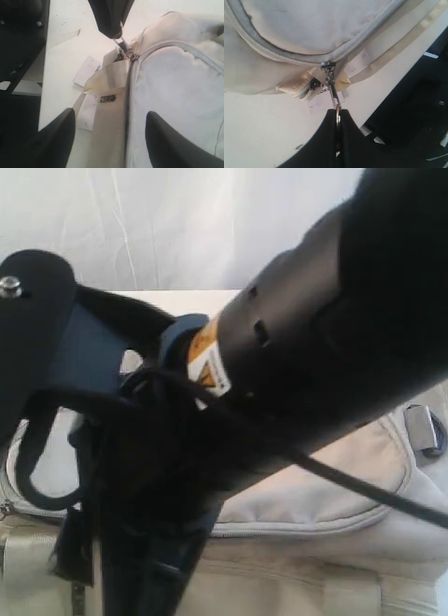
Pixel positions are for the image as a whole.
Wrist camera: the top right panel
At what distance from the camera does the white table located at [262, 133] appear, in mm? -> 310
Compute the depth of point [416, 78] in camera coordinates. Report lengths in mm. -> 526
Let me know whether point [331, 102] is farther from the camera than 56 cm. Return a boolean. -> false
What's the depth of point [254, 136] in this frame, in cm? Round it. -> 31
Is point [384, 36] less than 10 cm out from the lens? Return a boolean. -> false
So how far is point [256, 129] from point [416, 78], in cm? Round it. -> 45
